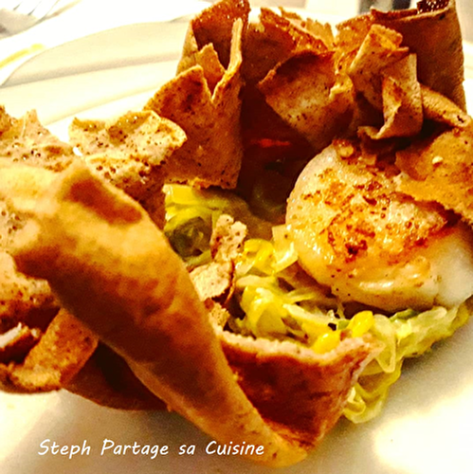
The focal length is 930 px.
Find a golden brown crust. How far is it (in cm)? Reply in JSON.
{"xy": [143, 308], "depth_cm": 20.9}
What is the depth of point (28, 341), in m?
0.25
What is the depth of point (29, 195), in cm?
20.2
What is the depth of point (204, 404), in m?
0.23
